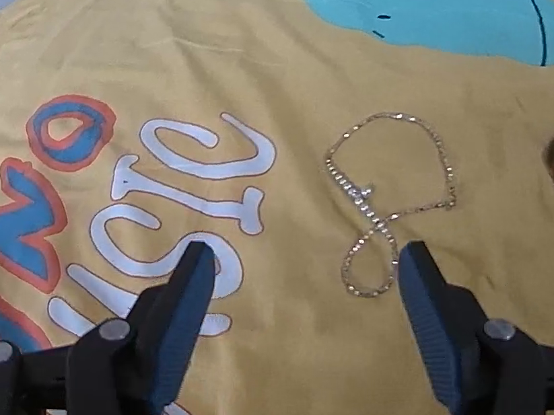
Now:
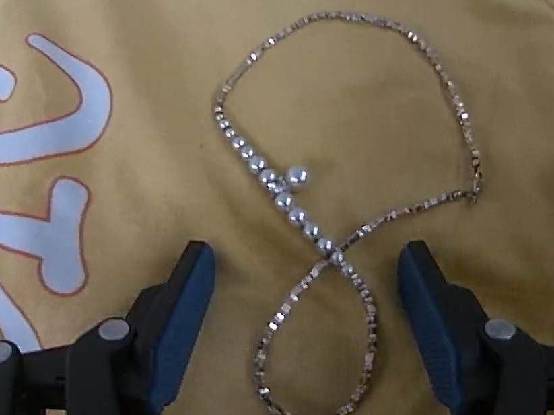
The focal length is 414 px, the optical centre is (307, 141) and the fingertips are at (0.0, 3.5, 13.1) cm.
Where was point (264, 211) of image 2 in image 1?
[350, 207]
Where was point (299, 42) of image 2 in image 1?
[370, 128]
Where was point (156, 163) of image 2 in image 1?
[298, 183]
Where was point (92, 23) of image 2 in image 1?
[258, 109]
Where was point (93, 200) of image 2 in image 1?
[266, 197]
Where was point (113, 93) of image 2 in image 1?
[276, 149]
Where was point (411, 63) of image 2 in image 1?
[426, 141]
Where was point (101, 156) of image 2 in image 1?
[270, 178]
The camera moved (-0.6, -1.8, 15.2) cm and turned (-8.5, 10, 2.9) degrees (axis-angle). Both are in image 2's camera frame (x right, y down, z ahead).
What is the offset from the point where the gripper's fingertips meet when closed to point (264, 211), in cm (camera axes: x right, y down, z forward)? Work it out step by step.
In image 1: (350, 207)
Lens distortion: small
Without the rotation = (350, 207) rotated by (8.5, -10, -2.9) degrees = (279, 144)
Disparity in y = 144 - 211 = -67 px
Pixels from centre = 144 - 141 = 3 px
Depth = (focal length × move down - pixels from centre × move ahead) / disparity = (414 × (-1.8) - 3 × 15.2) / (-67) = (-745.2 - 45.6) / (-67) = -790.8 / (-67) = 11.8 cm
Right of the camera = (x - centre x) × depth / focal length = (264 - 307) × 11.8 / 414 = -1.2 cm
Down from the camera = (y - centre y) × depth / focal length = (211 - 141) × 11.8 / 414 = 2.0 cm
From the fingertips = (right, down, depth) - fingertips = (-1.2, 2.0, 11.8) - (0.0, 3.5, 13.1) = (-1.2, -1.5, -1.3) cm
Between the fingers? maybe
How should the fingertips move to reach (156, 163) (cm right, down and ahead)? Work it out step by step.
In image 1: (298, 183)
Lens distortion: too large to triangulate
Estimated depth ≈ 12.2 cm
Right of the camera ≈ -4.7 cm
Down from the camera ≈ 0.7 cm
From the fingertips = (right, down, depth) - fingertips = (-4.7, 0.7, 12.2) - (0.0, 3.5, 13.1) = (-4.7, -2.8, -0.9) cm
Between the fingers? no
